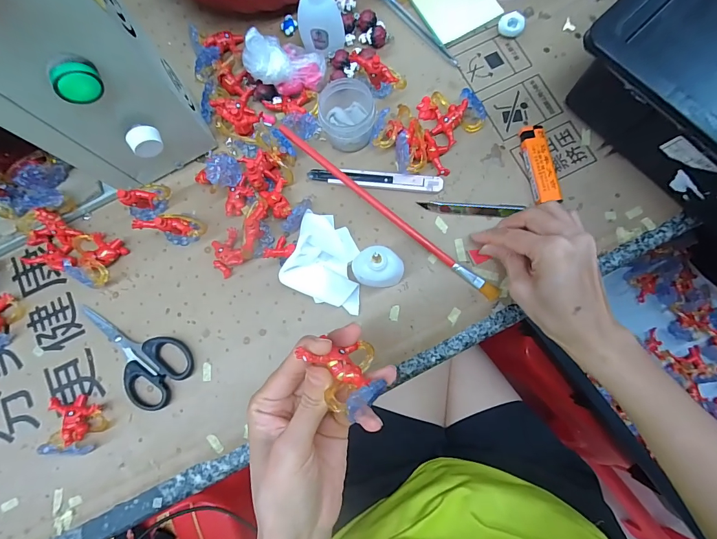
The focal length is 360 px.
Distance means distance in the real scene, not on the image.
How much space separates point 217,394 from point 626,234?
41.8cm

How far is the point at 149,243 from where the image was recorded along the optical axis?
0.37 m

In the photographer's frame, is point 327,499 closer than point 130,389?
Yes

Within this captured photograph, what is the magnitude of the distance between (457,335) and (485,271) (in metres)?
0.07

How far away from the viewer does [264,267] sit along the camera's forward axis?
35.9 centimetres

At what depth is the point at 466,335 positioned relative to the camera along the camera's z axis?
13.67 inches

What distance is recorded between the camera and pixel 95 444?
1.104ft

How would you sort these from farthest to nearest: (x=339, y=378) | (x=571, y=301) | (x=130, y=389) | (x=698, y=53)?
(x=698, y=53)
(x=130, y=389)
(x=571, y=301)
(x=339, y=378)

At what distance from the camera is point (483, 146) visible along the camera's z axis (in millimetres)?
371

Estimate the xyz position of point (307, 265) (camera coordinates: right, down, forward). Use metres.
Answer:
(-0.046, -0.003, 0.326)

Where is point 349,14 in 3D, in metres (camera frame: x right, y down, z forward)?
(-0.010, -0.272, 0.388)

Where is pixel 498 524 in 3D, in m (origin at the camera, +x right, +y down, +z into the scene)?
(0.132, 0.240, 0.342)

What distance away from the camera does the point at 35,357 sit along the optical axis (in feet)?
1.16

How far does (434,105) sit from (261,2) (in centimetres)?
21.9

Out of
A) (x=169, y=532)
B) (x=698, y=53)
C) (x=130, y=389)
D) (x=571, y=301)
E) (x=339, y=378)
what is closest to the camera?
(x=339, y=378)

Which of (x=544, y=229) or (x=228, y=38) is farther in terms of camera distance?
(x=228, y=38)

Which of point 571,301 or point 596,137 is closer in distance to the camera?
point 571,301

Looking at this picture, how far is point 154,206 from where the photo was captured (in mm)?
372

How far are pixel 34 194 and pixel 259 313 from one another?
0.25 meters

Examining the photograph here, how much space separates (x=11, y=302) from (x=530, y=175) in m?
0.53

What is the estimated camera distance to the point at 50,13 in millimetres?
222

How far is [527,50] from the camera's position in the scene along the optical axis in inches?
15.38

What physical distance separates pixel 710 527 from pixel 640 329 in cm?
36.8
